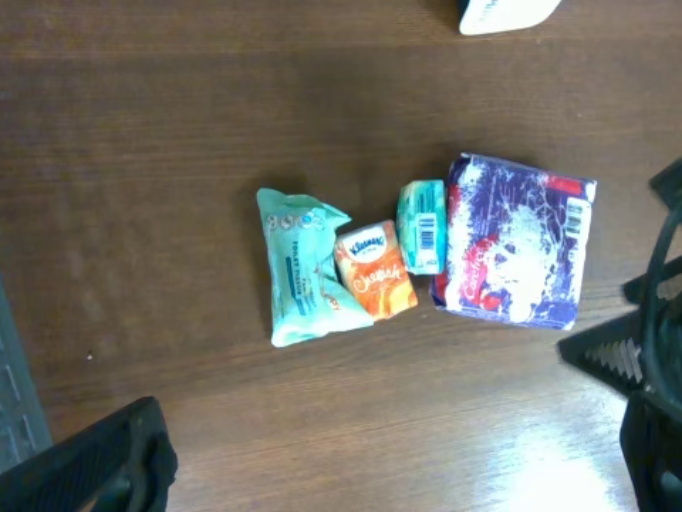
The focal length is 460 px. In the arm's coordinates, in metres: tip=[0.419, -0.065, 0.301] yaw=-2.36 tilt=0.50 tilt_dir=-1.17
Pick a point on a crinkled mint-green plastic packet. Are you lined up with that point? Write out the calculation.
Crinkled mint-green plastic packet: pixel (316, 307)
Where the gripper would land: (327, 301)
Offset right in the picture ≈ -0.008 m
Offset up in the picture ≈ -0.004 m
Picture right, in the arm's axes = (cos(yaw), sin(yaw)) = (cos(-2.36), sin(-2.36)) = (-0.710, -0.704)
Picture up, in the arm's axes = (-sin(yaw), cos(yaw)) = (0.704, -0.710)
Move = offset right × picture right + offset up × picture up = -0.008 × (-0.710, -0.704) + (-0.004) × (0.704, -0.710) = (0.003, 0.008) m
Target = tip + move = (0.419, -0.065) + (0.003, 0.008) = (0.422, -0.057) m
Distance to move = √(0.003² + 0.008²) = 0.009 m
Lined up (within 0.02 m)? 0.009 < 0.02, so yes
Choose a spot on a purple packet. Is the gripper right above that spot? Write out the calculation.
Purple packet: pixel (507, 282)
Where the gripper would land: (327, 301)
Offset right in the picture ≈ 0.141 m
Offset up in the picture ≈ 0.016 m
Picture right, in the arm's axes = (cos(yaw), sin(yaw)) = (cos(-2.36), sin(-2.36)) = (-0.710, -0.704)
Picture up, in the arm's axes = (-sin(yaw), cos(yaw)) = (0.704, -0.710)
Move = offset right × picture right + offset up × picture up = 0.141 × (-0.710, -0.704) + 0.016 × (0.704, -0.710) = (-0.089, -0.111) m
Target = tip + move = (0.419, -0.065) + (-0.089, -0.111) = (0.330, -0.176) m
Distance to move = √((-0.089)² + (-0.111)²) = 0.142 m
Lined up (within 0.02 m)? 0.142 ≥ 0.02, so no
